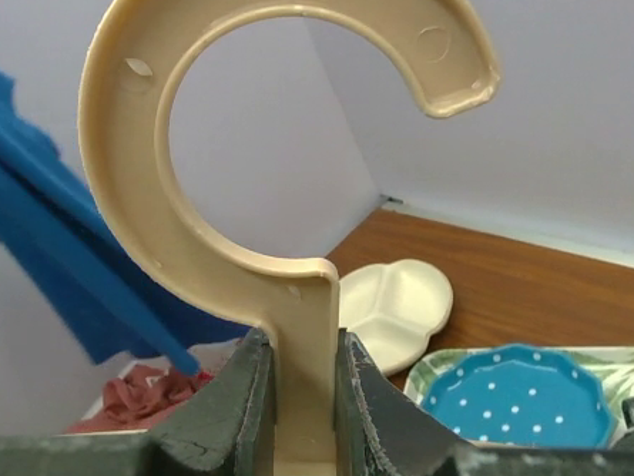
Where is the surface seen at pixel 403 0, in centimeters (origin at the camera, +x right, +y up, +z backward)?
(1.5, 4.2, -10.1)

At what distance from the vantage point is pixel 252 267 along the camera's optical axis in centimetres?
11.7

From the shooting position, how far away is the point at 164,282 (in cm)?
11.8

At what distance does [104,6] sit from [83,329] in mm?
410

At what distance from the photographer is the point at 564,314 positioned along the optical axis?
2.197 feet

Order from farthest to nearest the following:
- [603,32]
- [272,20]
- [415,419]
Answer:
1. [272,20]
2. [603,32]
3. [415,419]

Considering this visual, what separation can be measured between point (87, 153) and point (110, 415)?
67.5 centimetres

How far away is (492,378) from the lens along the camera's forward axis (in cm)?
62.4

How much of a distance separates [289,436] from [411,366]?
1.946 feet

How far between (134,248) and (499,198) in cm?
79.5

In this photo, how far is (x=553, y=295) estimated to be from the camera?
700 mm

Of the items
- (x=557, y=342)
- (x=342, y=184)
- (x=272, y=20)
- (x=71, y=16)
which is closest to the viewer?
(x=557, y=342)

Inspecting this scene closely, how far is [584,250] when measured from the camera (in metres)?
0.739

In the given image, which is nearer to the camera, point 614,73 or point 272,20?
point 614,73

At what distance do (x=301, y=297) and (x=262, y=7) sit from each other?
0.189ft

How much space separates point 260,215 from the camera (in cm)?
92.9

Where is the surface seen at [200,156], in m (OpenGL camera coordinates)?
(-0.173, 0.120, -0.837)

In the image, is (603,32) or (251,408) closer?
(251,408)

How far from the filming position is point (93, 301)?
569 millimetres

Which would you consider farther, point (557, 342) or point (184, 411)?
point (557, 342)

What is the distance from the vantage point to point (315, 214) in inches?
39.48

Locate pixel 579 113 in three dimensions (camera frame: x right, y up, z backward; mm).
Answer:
(302, 143, -653)
